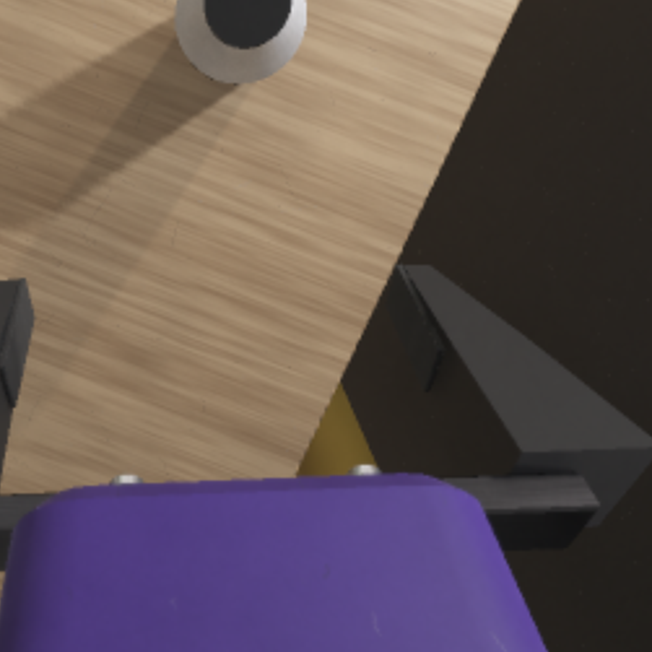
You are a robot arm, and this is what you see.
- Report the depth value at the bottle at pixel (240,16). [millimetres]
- roughly 179 millimetres
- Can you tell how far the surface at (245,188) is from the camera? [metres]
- roughly 0.358 metres
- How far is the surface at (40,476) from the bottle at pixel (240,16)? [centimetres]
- roughly 36.2 centimetres
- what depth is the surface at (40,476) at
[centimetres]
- roughly 41.3 centimetres
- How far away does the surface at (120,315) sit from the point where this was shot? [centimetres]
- roughly 37.7 centimetres
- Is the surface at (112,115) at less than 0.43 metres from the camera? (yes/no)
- yes
